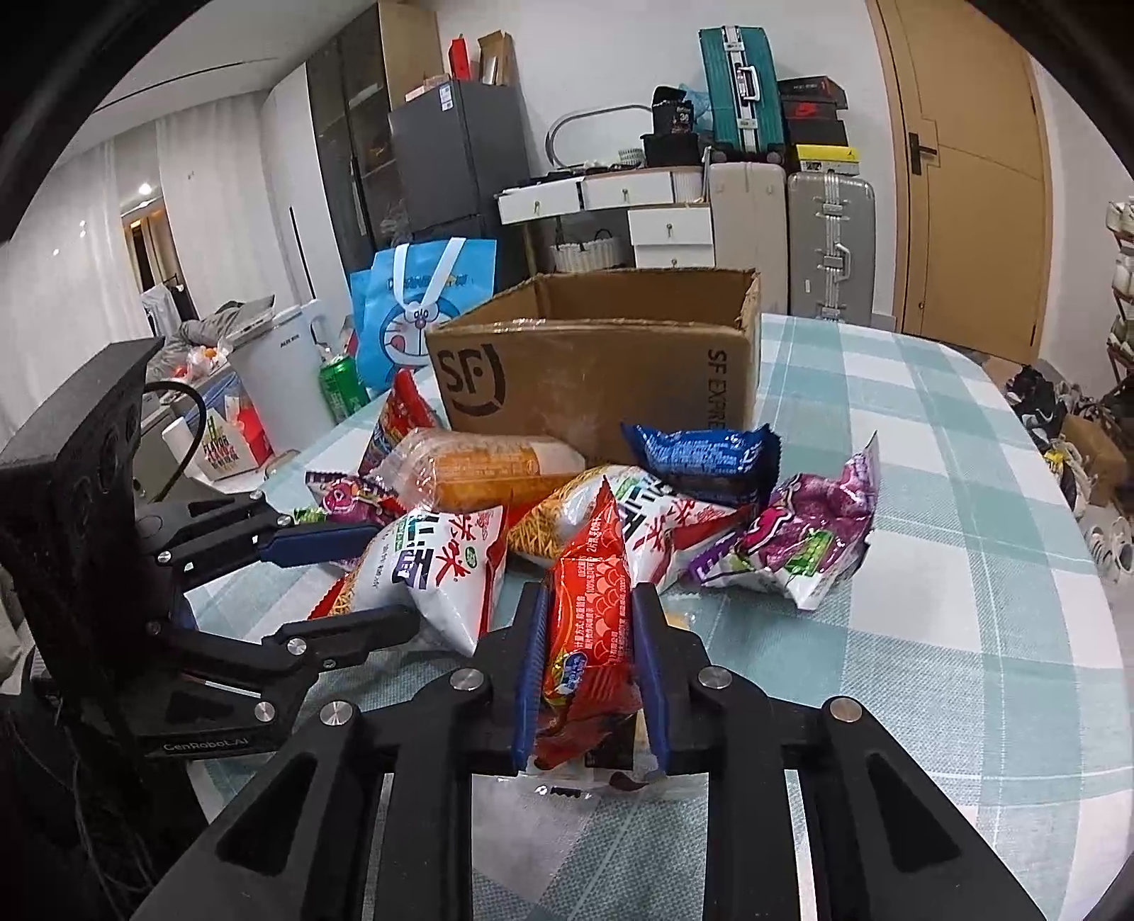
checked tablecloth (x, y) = column 957, row 567
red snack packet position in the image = column 589, row 610
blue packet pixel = column 702, row 454
